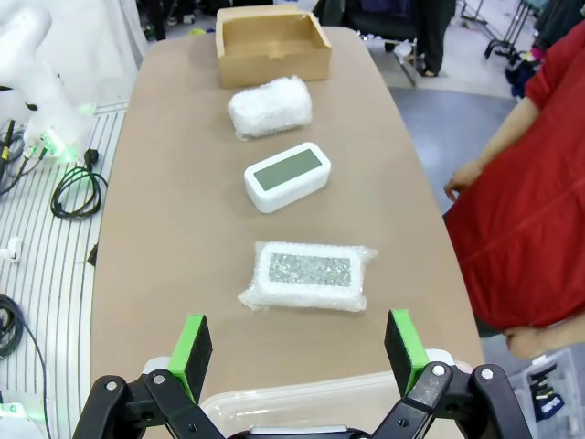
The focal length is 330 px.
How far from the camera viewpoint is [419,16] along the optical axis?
1.903 m

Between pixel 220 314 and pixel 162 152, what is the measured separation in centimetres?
33.6

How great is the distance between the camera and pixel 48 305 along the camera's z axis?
565mm

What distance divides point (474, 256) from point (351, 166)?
1.064 ft

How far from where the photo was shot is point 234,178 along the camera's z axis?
1.877 ft

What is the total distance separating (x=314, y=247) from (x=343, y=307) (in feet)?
0.299

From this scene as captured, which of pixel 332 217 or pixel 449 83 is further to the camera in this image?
pixel 449 83

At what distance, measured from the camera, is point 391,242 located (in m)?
0.525

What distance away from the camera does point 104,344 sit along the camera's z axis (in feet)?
1.388

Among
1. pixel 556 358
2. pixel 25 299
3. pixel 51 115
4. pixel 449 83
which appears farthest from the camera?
pixel 449 83

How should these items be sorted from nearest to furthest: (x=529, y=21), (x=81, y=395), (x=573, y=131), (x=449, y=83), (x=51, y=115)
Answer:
(x=573, y=131) < (x=81, y=395) < (x=51, y=115) < (x=449, y=83) < (x=529, y=21)

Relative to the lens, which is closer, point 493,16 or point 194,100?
point 194,100

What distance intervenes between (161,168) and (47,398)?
52.4 centimetres

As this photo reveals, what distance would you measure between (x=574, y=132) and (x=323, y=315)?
19.51 inches

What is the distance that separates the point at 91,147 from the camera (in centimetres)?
77.3

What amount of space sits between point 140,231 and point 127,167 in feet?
0.492

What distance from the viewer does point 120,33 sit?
151.8 cm

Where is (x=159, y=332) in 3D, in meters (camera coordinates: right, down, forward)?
(-0.193, 0.152, 0.439)

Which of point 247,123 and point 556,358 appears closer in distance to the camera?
point 247,123

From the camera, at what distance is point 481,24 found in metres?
2.902

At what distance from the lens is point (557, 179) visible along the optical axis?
16.36 inches

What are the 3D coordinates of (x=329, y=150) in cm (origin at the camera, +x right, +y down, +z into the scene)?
(6.8, -14.3, 61.1)

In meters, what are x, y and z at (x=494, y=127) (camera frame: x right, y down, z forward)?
(1.456, -0.716, 2.027)
